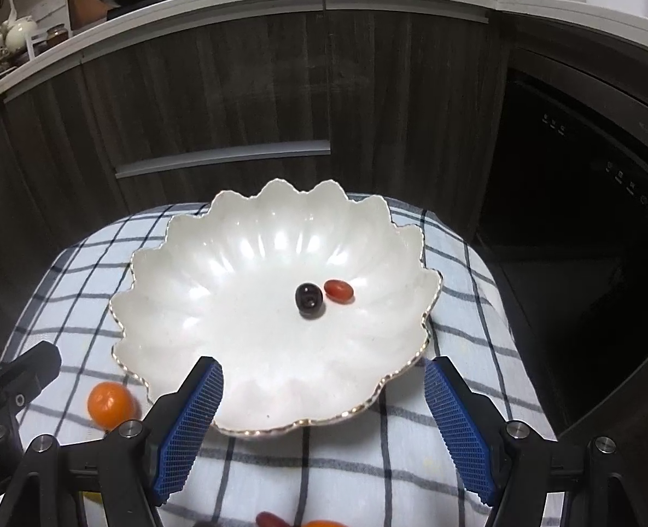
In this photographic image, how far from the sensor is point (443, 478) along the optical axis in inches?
7.60

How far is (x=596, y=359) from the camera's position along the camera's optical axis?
0.393m

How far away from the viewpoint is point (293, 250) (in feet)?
1.224

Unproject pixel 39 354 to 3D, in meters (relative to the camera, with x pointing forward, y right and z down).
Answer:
(0.106, -0.127, 0.040)

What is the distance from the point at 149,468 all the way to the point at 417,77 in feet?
2.544

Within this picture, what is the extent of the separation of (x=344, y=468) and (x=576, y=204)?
1.729 feet

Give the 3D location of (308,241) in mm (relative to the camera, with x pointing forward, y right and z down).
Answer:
(372, -17, -25)

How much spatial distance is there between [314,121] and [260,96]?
0.135 m

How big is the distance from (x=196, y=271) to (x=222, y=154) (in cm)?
50.5

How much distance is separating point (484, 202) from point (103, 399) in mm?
890

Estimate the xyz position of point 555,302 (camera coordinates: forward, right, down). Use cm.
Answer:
(53.0, 43.9, 7.2)

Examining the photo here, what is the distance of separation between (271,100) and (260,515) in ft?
2.396

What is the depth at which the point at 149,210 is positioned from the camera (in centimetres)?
48.0

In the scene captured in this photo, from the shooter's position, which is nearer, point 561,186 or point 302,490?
point 302,490

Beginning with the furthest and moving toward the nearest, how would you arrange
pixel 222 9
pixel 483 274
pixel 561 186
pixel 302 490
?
1. pixel 222 9
2. pixel 561 186
3. pixel 483 274
4. pixel 302 490

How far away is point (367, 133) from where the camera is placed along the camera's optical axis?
2.413ft

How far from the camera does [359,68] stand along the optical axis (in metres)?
0.629

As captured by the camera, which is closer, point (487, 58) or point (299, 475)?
point (299, 475)

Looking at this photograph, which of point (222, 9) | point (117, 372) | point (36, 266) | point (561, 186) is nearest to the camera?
point (117, 372)

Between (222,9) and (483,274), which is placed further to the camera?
(222,9)

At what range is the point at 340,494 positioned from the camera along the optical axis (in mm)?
196

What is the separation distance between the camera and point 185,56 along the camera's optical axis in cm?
58.6

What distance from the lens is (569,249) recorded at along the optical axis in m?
0.476
